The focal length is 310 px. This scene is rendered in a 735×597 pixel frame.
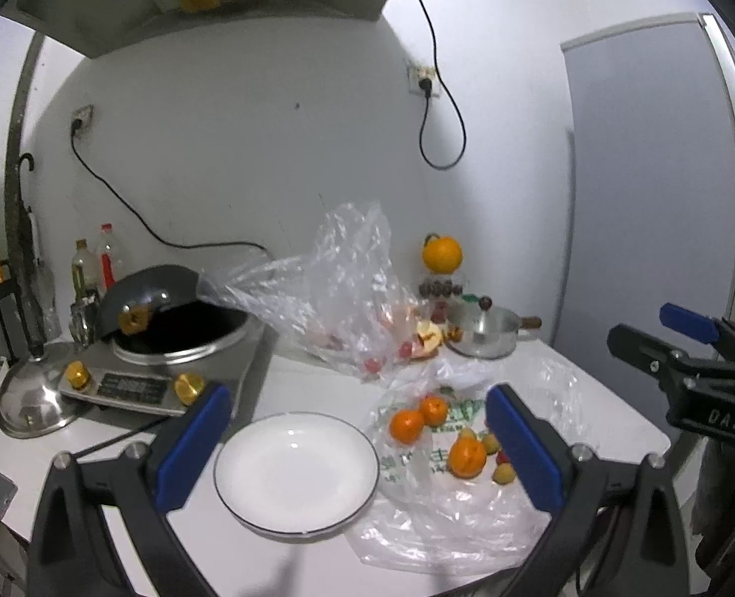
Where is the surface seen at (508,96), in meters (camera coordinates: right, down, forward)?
(0.441, -0.619, 0.719)

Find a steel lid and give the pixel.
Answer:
(32, 402)

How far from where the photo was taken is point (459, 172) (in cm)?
76.6

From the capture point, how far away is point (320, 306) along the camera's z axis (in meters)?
0.47

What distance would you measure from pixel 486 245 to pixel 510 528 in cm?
76.4

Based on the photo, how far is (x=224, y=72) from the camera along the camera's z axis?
1.846 ft

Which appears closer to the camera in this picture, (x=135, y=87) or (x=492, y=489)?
(x=492, y=489)

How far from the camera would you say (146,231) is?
2.084 feet

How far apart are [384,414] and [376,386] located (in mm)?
104

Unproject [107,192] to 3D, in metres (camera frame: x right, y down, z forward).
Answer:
(-0.701, -0.291, 0.572)

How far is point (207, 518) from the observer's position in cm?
22.3

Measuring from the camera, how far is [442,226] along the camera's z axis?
2.634ft

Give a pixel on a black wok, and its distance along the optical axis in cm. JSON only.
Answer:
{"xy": [177, 327], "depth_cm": 43.2}

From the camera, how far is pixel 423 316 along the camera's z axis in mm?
668

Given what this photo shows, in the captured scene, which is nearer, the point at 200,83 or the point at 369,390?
the point at 369,390

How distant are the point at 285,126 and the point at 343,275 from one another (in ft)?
1.48

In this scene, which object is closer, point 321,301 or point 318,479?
point 318,479

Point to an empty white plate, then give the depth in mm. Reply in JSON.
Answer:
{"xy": [297, 471], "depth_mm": 300}

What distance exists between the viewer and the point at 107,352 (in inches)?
14.03

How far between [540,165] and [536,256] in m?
0.30
